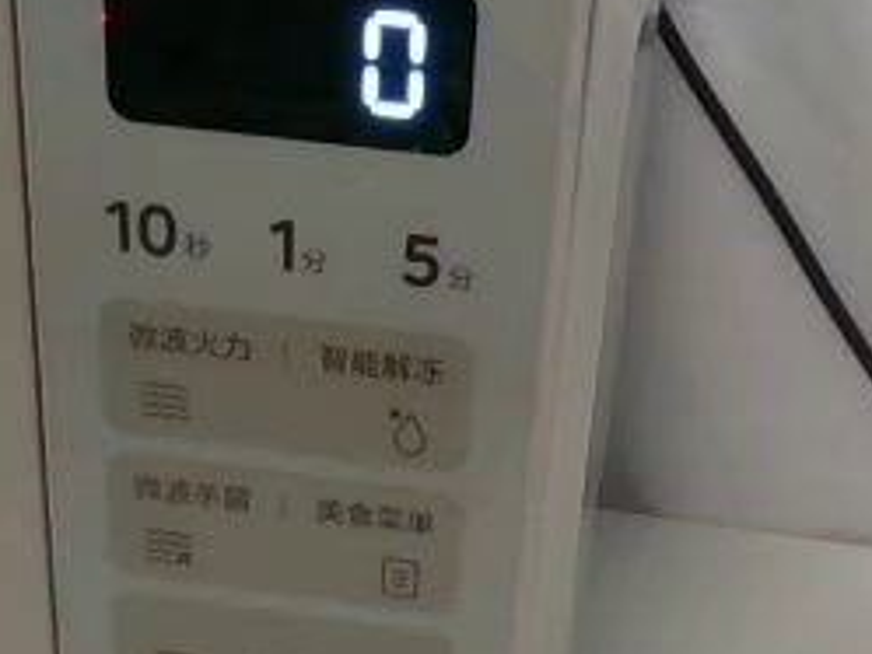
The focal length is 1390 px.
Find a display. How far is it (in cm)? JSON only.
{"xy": [295, 50], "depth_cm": 19.1}
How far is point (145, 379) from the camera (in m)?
0.215
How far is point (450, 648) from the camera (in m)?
0.230
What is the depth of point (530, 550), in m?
0.222
